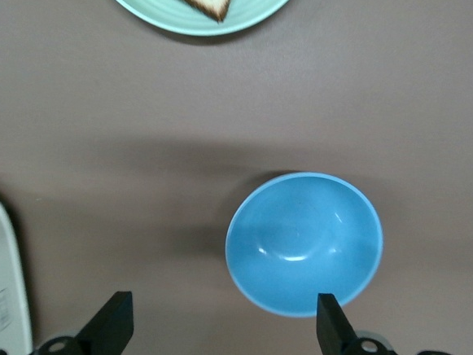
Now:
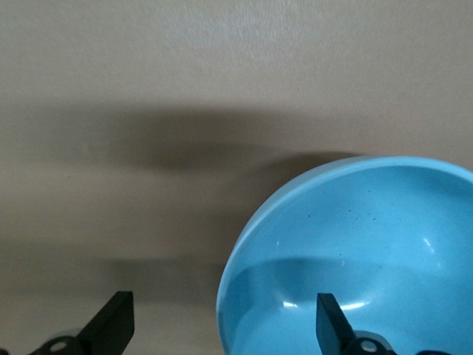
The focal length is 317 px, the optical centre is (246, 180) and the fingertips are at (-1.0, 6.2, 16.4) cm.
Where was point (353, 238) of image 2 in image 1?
[302, 215]
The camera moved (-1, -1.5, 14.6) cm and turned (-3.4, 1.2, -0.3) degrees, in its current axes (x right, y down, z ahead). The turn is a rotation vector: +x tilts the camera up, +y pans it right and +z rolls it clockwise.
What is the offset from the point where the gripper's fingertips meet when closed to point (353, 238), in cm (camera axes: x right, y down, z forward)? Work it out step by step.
Same point in image 1: (302, 215)
Lens distortion: small
Without the rotation = (302, 215) rotated by (3.4, -1.2, 0.3) degrees = (295, 196)
Shift in x = 295 − 353 = -58 px
Pixels from centre = 295 − 246 = 49 px
Depth = (focal length × move right − pixels from centre × move ahead) ÷ shift = (317 × (-1) − 49 × 14.6) ÷ (-58) = (-317 − 715.4) ÷ (-58) = -1032.4 ÷ (-58) = 17.8 cm
Right of the camera = (x − centre x) × depth ÷ focal length = (353 − 246) × 17.8 ÷ 317 = 6.0 cm
Down from the camera = (y − centre y) × depth ÷ focal length = (238 − 180) × 17.8 ÷ 317 = 3.3 cm
From the fingertips = (right, down, depth) − fingertips = (6.0, 3.3, 17.8) − (-1.0, 6.2, 16.4) = (7.0, -2.9, 1.4) cm
Would closing now pinch that exact spot? no
